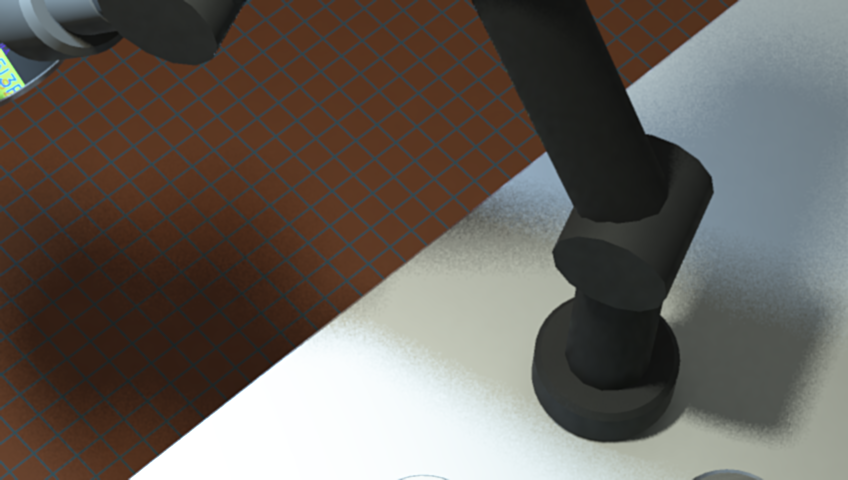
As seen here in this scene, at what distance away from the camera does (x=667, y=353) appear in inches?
65.44

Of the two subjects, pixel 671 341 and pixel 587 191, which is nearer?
pixel 587 191

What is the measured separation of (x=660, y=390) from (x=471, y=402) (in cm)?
12.1

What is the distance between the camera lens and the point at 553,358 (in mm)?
1658

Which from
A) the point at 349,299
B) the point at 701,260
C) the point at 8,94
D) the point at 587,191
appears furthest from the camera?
the point at 349,299

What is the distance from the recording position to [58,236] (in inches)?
101.07

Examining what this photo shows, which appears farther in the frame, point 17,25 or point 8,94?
point 8,94

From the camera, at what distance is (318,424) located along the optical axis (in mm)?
1669

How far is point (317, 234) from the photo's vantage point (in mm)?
2577

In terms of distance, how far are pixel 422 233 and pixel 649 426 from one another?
0.931 meters

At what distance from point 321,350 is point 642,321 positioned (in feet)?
0.755

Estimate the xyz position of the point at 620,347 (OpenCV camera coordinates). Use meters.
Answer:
(0.118, 0.065, 1.598)

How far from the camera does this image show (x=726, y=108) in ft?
5.891

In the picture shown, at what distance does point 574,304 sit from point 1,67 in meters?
0.377

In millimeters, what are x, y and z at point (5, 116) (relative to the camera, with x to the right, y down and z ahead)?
(-415, -122, 2633)

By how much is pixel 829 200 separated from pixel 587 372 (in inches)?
9.32

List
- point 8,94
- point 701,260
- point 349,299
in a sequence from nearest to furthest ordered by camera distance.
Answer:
point 8,94
point 701,260
point 349,299

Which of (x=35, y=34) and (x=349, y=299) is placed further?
(x=349, y=299)

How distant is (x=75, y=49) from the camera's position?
1.507 meters

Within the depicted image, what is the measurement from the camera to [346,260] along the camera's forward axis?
2.564 m

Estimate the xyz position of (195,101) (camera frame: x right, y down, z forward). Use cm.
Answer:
(-22.8, -13.8, 264.8)

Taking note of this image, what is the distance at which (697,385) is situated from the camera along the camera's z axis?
5.547 feet

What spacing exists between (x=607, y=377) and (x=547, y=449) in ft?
0.221
